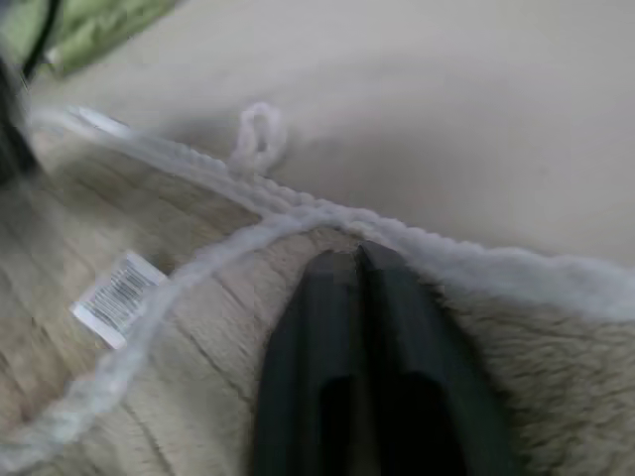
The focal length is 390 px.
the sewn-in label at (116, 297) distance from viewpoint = 11.4 centimeters.
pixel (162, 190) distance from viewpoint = 15.1 centimeters.
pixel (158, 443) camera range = 8.4 centimeters.
